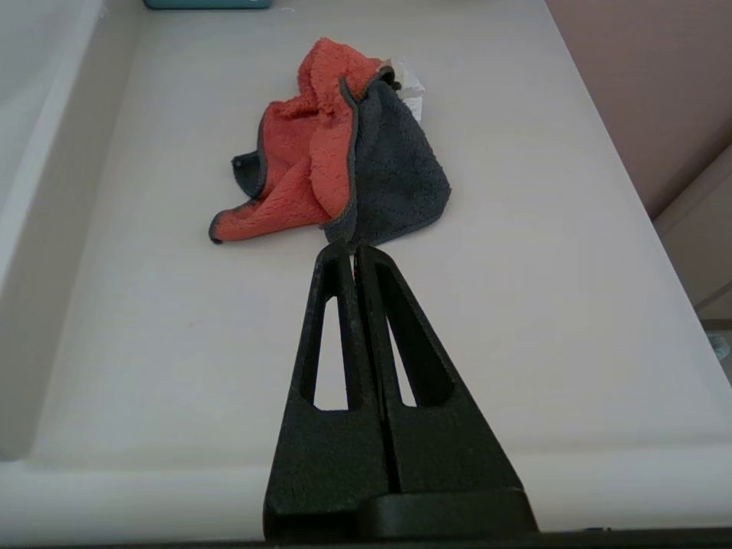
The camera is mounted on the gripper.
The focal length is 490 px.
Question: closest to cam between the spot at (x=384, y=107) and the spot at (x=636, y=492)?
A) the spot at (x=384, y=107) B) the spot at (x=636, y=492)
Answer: B) the spot at (x=636, y=492)

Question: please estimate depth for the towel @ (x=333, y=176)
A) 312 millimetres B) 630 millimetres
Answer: A) 312 millimetres

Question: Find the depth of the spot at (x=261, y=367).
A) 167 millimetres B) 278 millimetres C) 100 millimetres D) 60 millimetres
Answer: B) 278 millimetres

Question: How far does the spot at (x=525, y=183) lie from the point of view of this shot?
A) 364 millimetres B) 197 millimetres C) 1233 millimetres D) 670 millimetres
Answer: A) 364 millimetres

